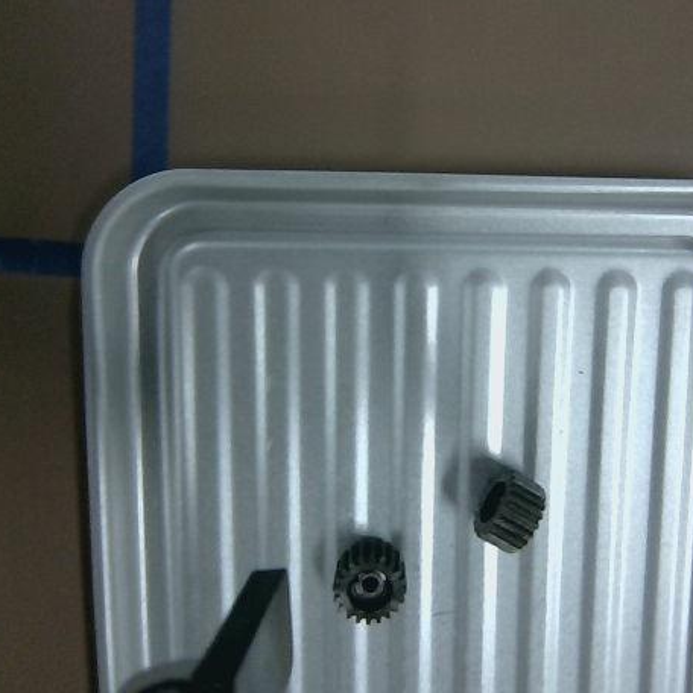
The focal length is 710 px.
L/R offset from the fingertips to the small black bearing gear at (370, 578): 3.5 cm left
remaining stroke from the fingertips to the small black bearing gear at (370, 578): 4.9 cm
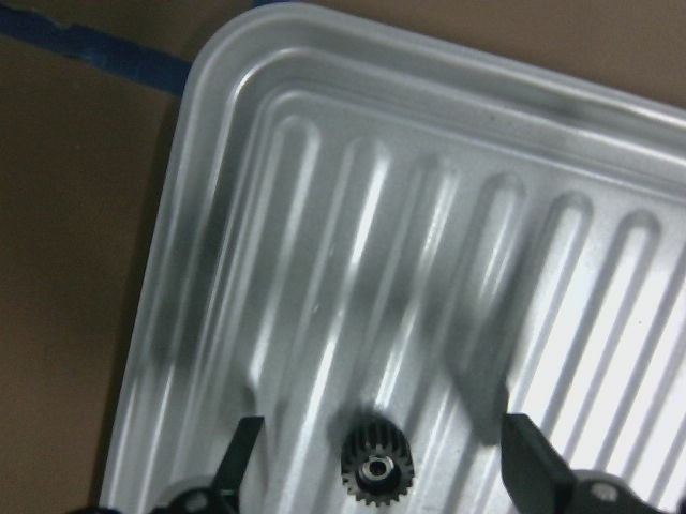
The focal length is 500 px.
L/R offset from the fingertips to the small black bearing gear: 0.2 cm left
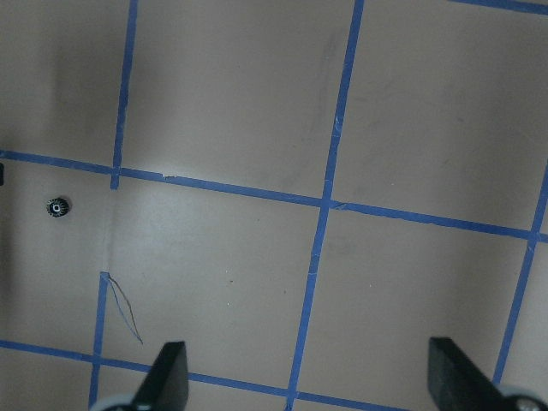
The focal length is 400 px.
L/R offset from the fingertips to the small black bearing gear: 27.3 cm left
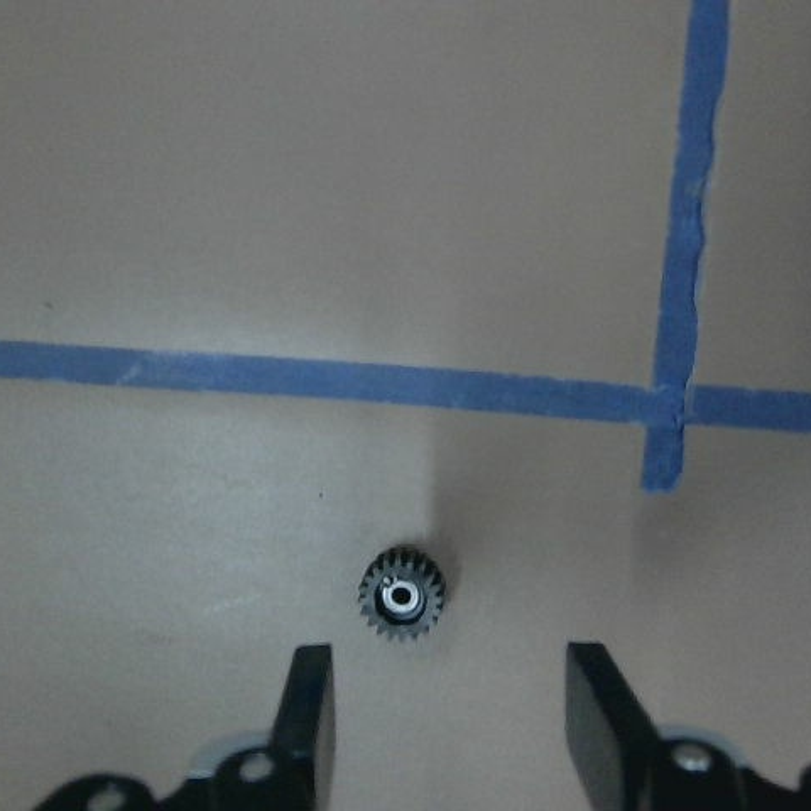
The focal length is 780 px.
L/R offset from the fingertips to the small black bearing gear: 0.8 cm left
